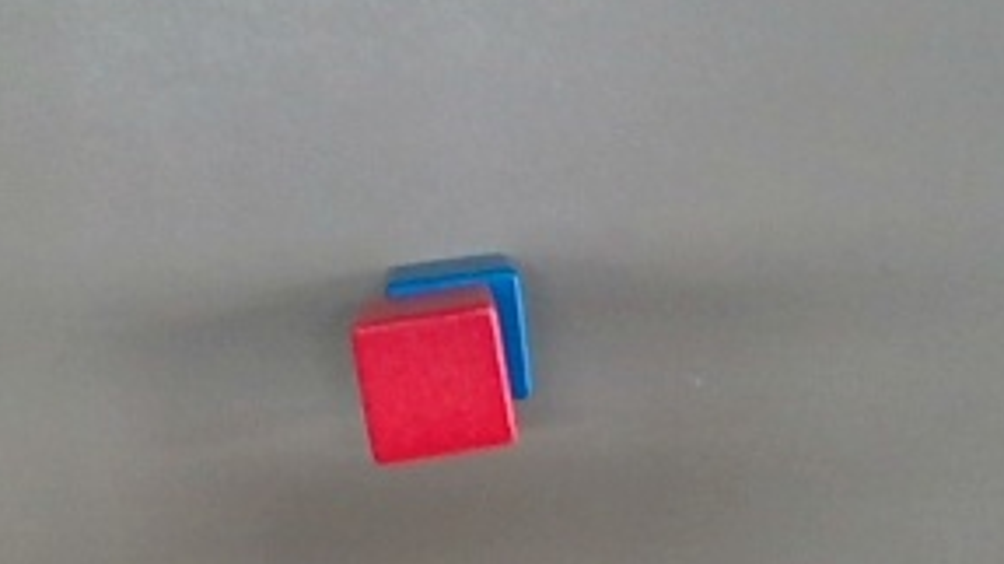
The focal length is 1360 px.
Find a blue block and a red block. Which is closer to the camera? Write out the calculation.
Blue block: at (491, 271), depth ≈ 50.5 cm
Red block: at (428, 355), depth ≈ 45.2 cm
Depths: 45.2 < 50.5
Answer: red block
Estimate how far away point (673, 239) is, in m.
0.541
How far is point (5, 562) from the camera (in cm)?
57.7
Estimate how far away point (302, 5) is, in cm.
53.3
